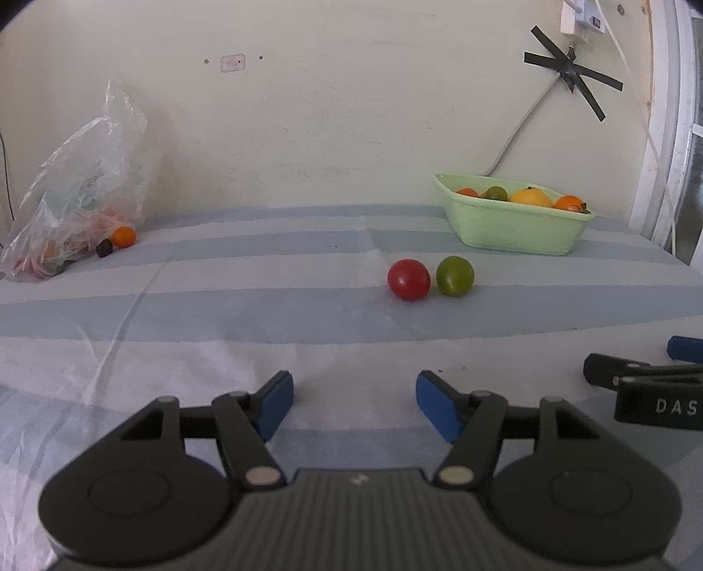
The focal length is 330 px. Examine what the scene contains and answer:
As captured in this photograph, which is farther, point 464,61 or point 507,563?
point 464,61

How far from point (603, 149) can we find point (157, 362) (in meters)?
0.688

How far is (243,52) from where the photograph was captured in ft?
1.034

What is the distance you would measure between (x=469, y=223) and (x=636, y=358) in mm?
198

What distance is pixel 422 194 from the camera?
459 mm

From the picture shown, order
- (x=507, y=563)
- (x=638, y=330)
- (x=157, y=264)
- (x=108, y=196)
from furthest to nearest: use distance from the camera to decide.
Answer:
1. (x=108, y=196)
2. (x=157, y=264)
3. (x=638, y=330)
4. (x=507, y=563)

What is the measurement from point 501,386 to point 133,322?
0.832ft

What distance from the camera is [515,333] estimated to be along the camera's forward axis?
0.658ft

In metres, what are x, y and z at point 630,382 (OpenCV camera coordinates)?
(0.124, 0.037, 0.109)

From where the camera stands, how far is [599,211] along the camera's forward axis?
0.489m

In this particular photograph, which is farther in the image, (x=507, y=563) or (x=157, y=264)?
(x=157, y=264)

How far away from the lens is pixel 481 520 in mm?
44

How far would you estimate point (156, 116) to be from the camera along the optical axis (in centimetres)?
34.1

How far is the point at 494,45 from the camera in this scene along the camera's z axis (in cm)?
32.9

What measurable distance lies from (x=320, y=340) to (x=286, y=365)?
0.028 meters

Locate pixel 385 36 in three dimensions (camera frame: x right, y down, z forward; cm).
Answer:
(3.2, -34.7, 32.3)

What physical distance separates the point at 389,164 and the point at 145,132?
36.1cm

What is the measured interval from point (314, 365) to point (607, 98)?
0.630 m

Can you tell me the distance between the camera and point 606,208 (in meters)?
0.485

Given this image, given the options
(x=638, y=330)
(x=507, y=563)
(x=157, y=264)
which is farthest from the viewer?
(x=157, y=264)

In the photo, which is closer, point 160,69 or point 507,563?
point 507,563

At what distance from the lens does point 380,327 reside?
0.207m

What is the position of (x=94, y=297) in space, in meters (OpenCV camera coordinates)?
(-0.250, -0.004, 0.231)
